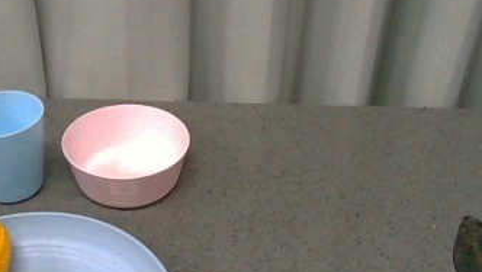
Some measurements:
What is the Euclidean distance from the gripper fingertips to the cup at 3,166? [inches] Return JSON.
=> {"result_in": 16.9}
